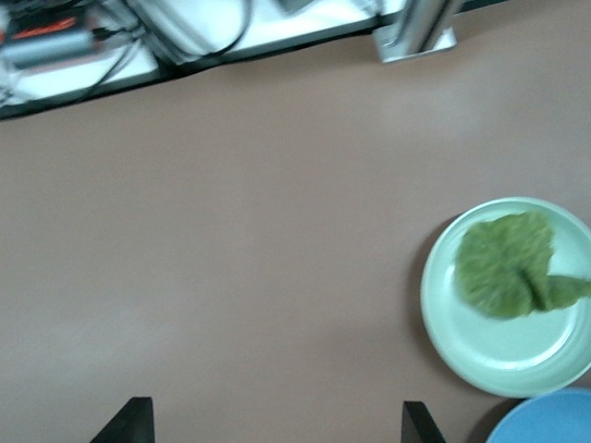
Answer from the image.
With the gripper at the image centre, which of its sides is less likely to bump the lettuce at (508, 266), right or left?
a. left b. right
a
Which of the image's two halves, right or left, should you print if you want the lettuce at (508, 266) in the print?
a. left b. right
b
